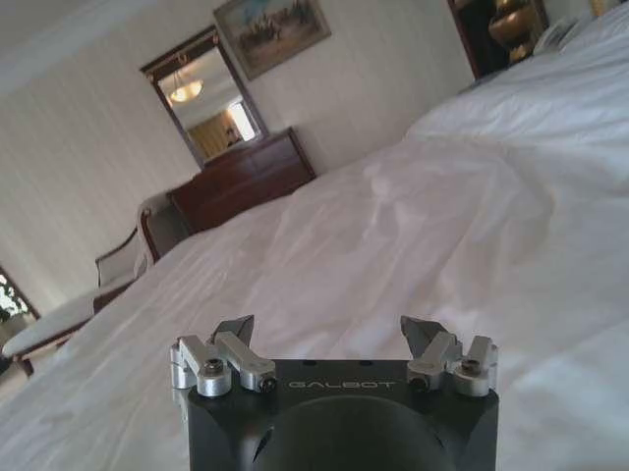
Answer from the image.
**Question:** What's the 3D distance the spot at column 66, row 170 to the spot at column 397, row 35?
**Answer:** 3.19m.

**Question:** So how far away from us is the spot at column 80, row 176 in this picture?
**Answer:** 3.56m.

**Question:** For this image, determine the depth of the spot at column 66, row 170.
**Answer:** 3.54m.

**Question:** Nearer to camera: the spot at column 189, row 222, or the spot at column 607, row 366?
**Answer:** The spot at column 607, row 366.

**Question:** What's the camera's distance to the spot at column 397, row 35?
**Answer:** 3.18m.

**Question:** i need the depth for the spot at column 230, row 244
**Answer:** 1.12m.

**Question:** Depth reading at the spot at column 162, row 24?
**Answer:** 3.18m.

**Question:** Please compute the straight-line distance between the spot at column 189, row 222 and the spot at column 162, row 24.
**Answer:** 1.67m.

